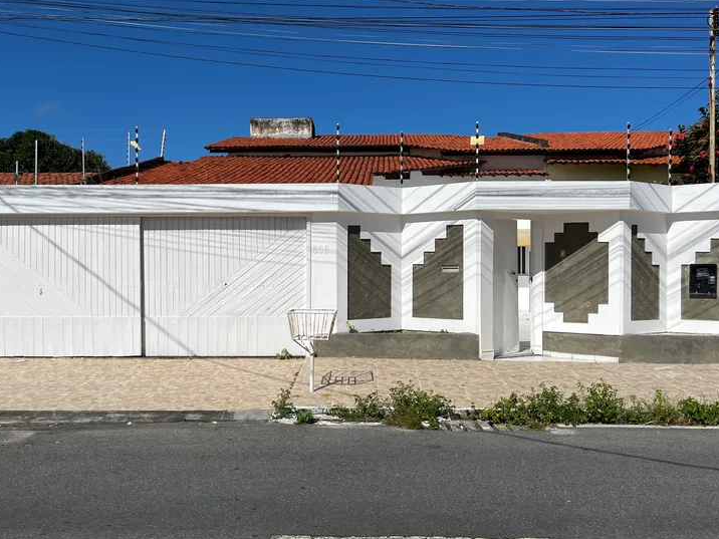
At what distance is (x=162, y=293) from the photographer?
11.2 metres

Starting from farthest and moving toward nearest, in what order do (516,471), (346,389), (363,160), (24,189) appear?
(363,160) → (24,189) → (346,389) → (516,471)

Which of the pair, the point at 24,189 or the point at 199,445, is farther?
the point at 24,189

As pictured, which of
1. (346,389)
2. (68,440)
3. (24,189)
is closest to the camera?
(68,440)

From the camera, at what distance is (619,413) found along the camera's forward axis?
735 cm

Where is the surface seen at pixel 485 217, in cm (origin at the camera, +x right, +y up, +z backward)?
(208, 86, -1105)

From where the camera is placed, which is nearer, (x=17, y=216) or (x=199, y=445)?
(x=199, y=445)

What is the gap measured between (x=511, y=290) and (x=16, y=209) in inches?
332

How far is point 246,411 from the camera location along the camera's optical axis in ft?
25.1

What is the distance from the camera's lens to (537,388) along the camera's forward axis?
876 centimetres

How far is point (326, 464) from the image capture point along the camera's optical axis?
5.73 m

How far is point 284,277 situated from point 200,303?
1.48m

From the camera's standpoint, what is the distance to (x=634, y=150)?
56.8 ft

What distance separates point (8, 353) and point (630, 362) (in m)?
10.2

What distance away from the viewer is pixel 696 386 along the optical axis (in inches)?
353

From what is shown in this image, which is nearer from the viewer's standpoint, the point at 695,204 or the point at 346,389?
the point at 346,389

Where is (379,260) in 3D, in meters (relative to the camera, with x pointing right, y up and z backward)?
(0.34, 0.16, -11.50)

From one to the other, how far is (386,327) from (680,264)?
5.11m

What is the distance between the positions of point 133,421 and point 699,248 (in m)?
9.31

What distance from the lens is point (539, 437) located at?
6.74 m

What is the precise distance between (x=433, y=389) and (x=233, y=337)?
3.99 meters

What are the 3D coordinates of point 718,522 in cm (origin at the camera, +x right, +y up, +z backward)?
(235, -166, -440)

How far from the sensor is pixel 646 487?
16.8 ft
